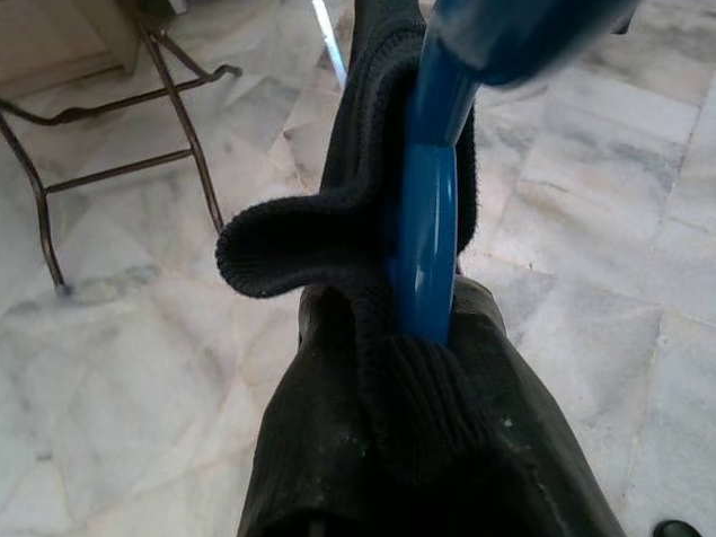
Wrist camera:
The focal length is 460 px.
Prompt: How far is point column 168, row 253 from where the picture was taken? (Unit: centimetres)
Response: 102.6 cm

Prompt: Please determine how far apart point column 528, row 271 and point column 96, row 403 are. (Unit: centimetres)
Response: 86.6 cm

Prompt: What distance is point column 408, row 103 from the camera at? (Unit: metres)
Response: 0.065 m

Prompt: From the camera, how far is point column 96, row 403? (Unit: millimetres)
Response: 889 mm

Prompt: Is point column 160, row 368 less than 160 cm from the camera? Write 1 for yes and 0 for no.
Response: 1

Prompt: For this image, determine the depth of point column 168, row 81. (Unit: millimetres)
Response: 886 mm

